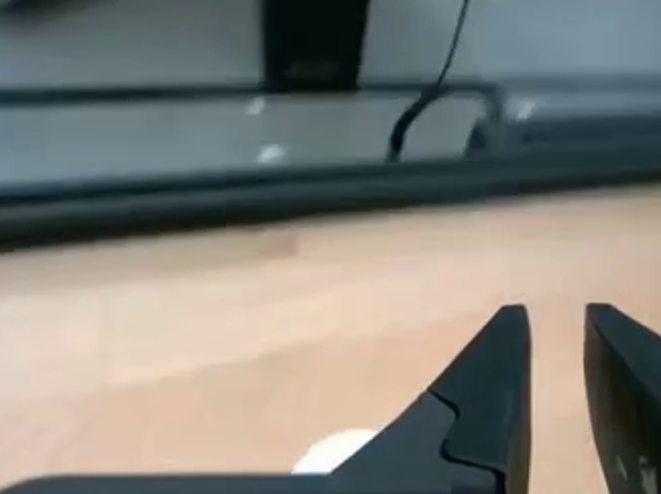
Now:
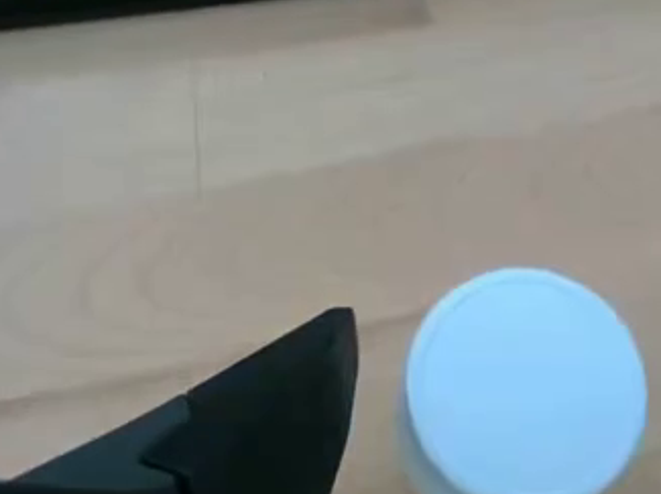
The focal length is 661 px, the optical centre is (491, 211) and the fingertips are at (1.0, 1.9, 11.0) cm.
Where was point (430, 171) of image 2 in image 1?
[295, 364]
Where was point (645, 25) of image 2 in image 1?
[463, 255]
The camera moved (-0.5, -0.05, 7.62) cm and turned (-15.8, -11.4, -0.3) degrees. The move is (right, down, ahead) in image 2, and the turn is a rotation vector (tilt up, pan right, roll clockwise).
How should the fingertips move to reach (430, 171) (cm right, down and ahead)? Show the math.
In image 1: (295, 364)
Lens distortion: small
With the camera's turn undone = (295, 364) rotated by (15.8, 11.4, 0.3) degrees = (435, 176)
Disparity in x = 435 − 430 = 5 px, too small to triangulate
Depth by eye ≈ 18.9 cm
Right of the camera = (x − centre x) × depth / focal length = (430 − 491) × 18.9 / 661 = -1.7 cm
Down from the camera = (y − centre y) × depth / focal length = (171 − 211) × 18.9 / 661 = -1.1 cm
From the fingertips = (right, down, depth) − fingertips = (-1.7, -1.1, 18.9) − (1.0, 1.9, 11.0) = (-2.7, -3.0, 7.9) cm
Between the fingers? no
